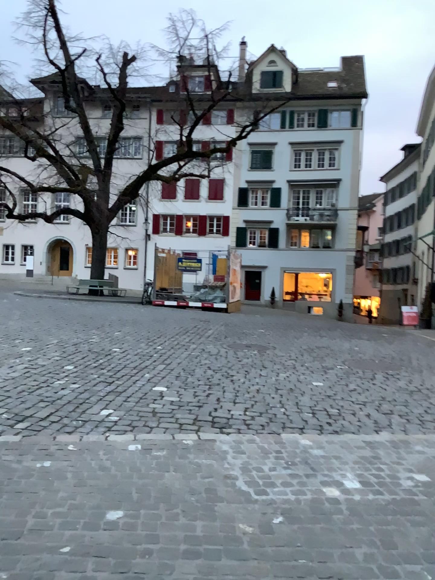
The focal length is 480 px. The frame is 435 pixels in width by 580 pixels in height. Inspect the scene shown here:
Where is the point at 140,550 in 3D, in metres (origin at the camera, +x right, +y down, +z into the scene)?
(-0.36, 1.27, 2.27)

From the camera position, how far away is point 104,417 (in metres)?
4.34

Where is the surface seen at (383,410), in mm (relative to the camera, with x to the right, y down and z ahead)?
(1688, 1284, 4844)

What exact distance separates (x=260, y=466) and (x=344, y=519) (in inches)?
30.7

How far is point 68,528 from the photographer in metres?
2.40

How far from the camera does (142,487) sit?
2.91 meters

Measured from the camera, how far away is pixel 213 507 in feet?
8.84

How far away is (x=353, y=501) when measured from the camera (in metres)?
2.91

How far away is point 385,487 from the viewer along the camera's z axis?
3139mm

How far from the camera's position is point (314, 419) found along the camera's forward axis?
4520 mm

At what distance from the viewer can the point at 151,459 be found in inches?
132

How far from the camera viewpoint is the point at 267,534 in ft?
8.09

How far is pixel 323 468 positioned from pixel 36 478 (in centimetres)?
193

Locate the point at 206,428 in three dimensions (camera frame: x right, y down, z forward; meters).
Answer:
(-0.09, 1.27, 4.18)
